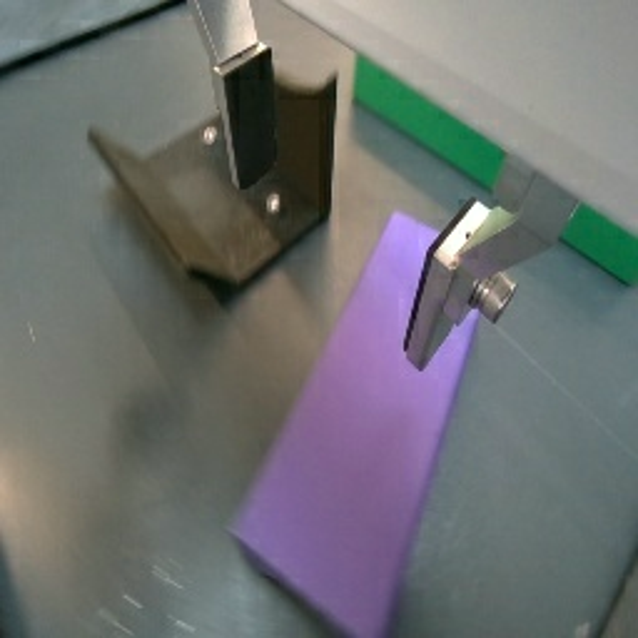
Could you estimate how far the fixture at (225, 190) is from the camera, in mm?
266 mm.
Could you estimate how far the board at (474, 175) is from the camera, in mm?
283 mm.
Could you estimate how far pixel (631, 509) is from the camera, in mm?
180 mm.
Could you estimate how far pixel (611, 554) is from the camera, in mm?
171 mm.
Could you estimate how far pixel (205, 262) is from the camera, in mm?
214 mm.
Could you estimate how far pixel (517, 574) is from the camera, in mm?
167 mm.
